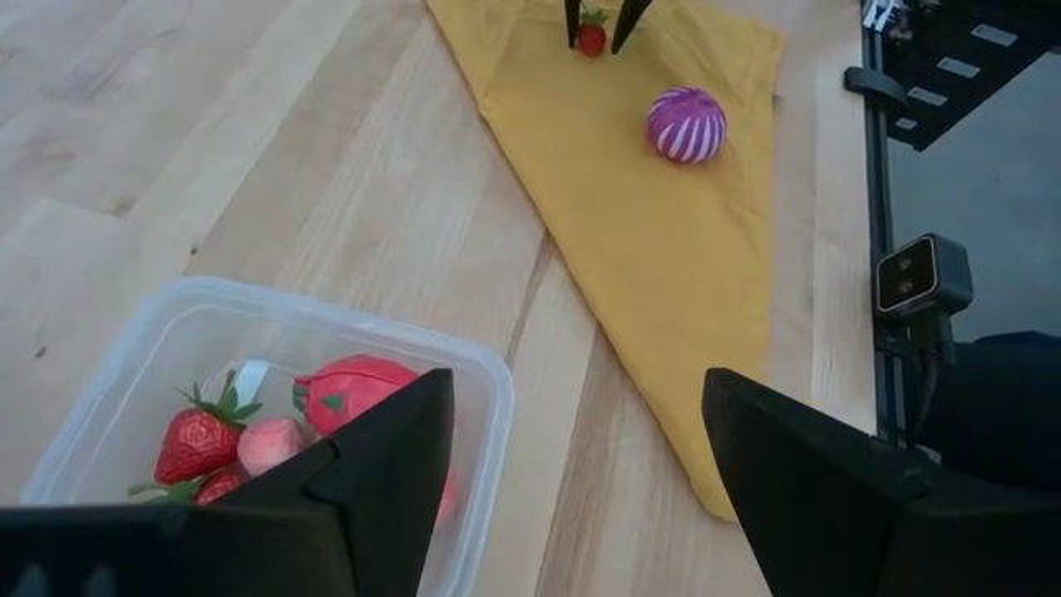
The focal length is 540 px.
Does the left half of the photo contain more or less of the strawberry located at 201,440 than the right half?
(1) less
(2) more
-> (2) more
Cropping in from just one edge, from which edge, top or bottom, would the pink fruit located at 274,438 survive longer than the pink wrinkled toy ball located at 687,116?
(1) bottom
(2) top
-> (2) top
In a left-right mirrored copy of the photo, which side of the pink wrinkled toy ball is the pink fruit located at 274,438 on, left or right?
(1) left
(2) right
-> (2) right
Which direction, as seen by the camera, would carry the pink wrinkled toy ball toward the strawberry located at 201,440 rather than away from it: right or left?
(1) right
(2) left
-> (2) left
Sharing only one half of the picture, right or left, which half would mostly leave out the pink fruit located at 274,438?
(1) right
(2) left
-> (1) right
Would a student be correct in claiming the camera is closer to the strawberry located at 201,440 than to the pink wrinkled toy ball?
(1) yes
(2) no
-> (1) yes
